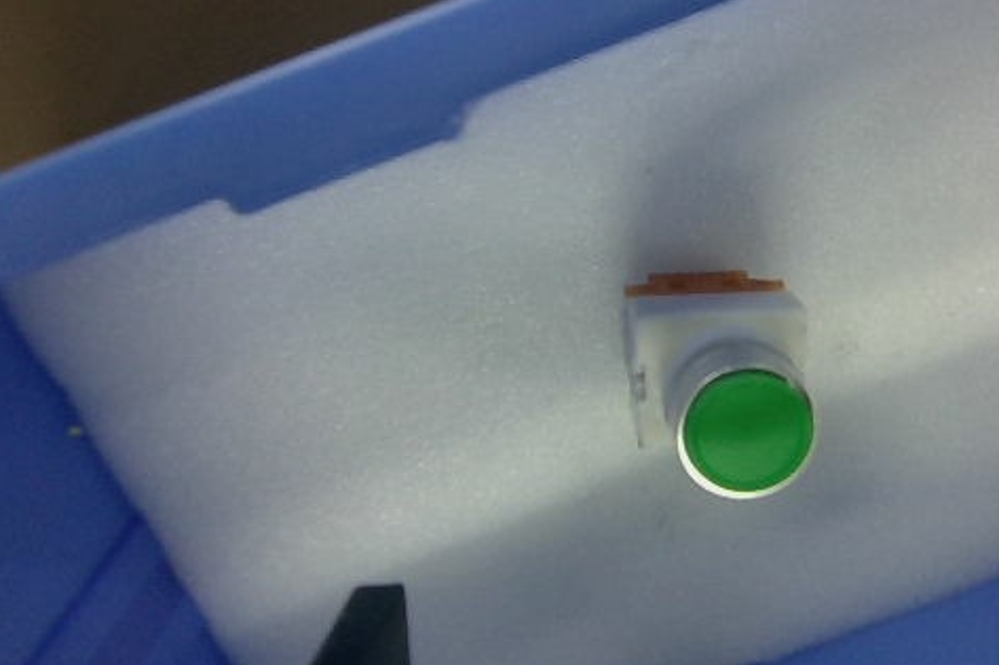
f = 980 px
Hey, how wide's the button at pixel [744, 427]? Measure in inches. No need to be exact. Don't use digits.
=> One inch.
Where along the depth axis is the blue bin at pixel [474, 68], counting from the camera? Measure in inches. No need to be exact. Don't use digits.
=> Five inches.
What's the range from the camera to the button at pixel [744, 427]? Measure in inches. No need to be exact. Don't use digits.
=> Eight inches.
